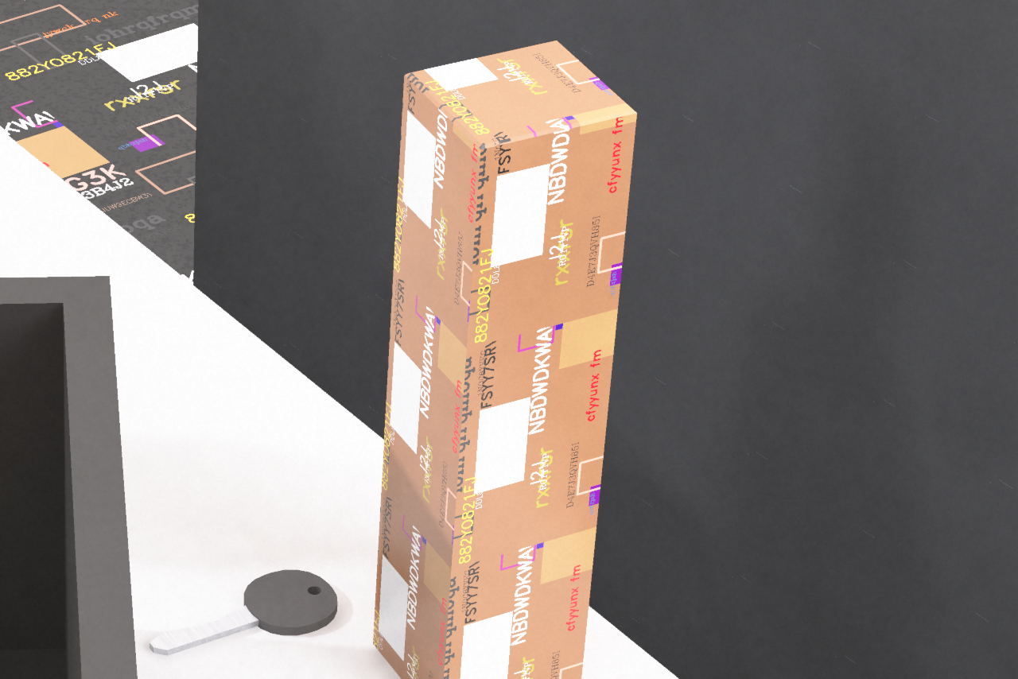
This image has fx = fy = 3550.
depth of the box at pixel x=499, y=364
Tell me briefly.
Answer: Roughly 92.7 centimetres from the viewpoint.
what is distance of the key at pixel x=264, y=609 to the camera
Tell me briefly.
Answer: 102.4 centimetres.
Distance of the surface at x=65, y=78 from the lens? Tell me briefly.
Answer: 253.2 centimetres or so.
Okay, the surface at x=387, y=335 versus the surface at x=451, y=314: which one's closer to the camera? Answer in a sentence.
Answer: It's the surface at x=451, y=314.
